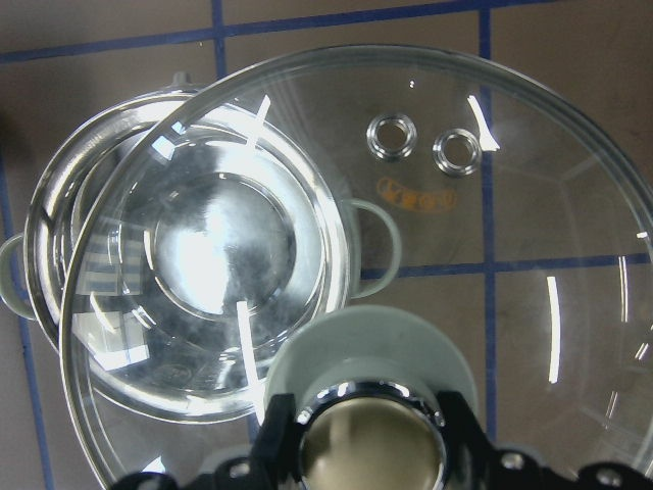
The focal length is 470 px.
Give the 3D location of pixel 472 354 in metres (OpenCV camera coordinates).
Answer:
(0.135, 0.109, 0.454)

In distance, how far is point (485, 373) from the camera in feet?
1.494

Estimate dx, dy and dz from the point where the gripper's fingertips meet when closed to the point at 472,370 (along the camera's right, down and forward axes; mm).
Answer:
(125, 64, 296)

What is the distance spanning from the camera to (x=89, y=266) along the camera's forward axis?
194 mm

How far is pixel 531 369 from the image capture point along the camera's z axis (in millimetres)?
452

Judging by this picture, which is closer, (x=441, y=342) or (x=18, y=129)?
(x=441, y=342)

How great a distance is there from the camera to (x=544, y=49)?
413 mm

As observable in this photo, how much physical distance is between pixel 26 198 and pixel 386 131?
369mm

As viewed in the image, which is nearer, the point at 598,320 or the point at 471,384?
the point at 471,384

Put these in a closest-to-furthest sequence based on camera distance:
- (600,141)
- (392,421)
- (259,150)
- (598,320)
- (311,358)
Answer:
(392,421) < (311,358) < (600,141) < (259,150) < (598,320)

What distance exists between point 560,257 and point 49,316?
434 mm

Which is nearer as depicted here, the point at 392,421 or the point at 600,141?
the point at 392,421

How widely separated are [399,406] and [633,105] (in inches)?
16.08

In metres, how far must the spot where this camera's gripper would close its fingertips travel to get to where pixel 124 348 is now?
0.119

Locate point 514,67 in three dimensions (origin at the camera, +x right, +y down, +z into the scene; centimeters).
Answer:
(16.2, -15.4, 41.8)

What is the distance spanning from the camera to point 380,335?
15.3cm

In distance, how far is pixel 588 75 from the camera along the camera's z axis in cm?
41.2

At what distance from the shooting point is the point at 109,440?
19.9 cm

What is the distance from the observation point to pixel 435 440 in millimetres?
130

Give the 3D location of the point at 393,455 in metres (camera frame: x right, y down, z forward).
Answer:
(0.016, 0.058, 0.128)

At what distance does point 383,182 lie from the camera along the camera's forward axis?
1.338ft

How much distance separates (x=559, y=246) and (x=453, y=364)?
1.081ft

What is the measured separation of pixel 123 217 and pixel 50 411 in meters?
0.414

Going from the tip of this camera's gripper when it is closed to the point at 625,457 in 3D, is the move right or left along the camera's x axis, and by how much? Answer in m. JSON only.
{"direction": "right", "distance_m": 0.116}

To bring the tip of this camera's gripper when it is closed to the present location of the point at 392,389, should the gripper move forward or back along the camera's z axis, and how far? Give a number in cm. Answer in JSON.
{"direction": "back", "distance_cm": 2.5}

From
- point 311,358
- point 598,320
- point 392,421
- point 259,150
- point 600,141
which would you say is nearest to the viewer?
point 392,421

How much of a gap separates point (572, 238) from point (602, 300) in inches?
2.64
